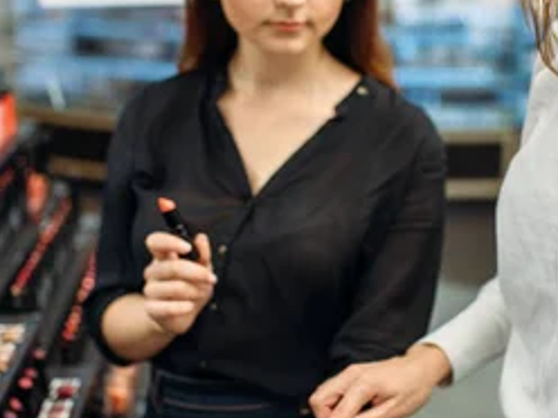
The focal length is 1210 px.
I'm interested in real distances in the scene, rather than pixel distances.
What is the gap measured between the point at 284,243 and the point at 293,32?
0.92 ft

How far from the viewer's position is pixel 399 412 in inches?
56.0

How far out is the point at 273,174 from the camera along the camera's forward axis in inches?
65.0

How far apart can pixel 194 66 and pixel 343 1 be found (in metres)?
0.26

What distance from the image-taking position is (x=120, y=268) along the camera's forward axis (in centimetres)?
170

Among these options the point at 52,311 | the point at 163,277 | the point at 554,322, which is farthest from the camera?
the point at 52,311

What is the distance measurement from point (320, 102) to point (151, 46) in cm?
537

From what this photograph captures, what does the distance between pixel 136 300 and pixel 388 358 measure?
0.36 metres

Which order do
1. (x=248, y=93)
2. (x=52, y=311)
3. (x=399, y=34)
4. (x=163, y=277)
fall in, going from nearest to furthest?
(x=163, y=277) → (x=248, y=93) → (x=52, y=311) → (x=399, y=34)

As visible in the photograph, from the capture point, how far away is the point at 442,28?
687 centimetres

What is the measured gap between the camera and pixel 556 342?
1.15m

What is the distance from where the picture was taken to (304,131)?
5.56 ft

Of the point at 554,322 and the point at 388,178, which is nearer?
the point at 554,322

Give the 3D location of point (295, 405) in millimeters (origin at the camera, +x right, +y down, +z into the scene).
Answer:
(24, 269, 1654)

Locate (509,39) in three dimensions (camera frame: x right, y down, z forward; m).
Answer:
(1.33, -0.98, 6.86)

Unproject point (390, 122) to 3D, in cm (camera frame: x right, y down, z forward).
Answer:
(16, -12, 167)

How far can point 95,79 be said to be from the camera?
7.16 metres

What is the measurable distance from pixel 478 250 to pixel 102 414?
11.6ft

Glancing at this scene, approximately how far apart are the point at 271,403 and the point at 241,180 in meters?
0.31

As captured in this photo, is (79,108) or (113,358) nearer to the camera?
(113,358)

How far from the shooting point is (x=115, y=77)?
7.07 metres

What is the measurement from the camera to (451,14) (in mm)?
6873

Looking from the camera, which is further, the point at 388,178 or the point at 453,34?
the point at 453,34
